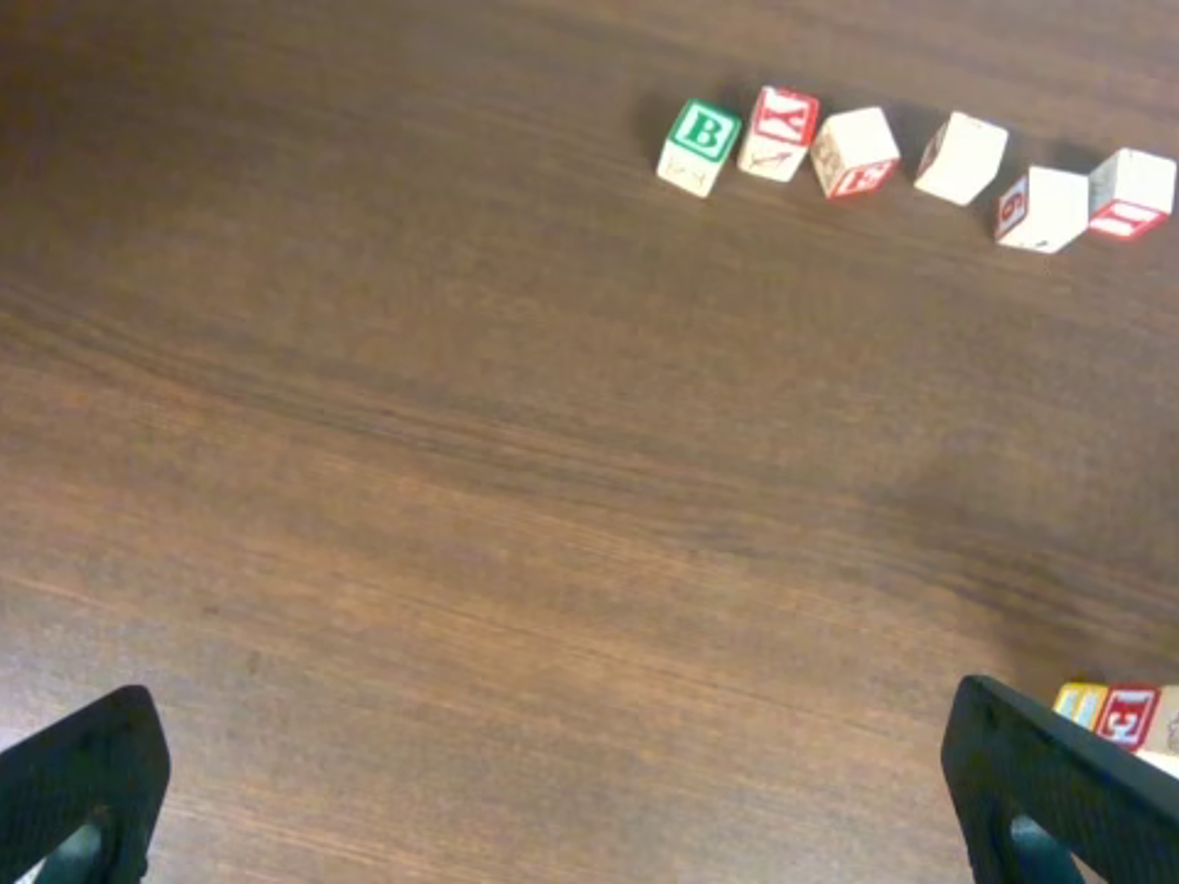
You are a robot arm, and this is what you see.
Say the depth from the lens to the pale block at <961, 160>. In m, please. Around 0.405m.
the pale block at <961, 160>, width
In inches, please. About 1.4in across.
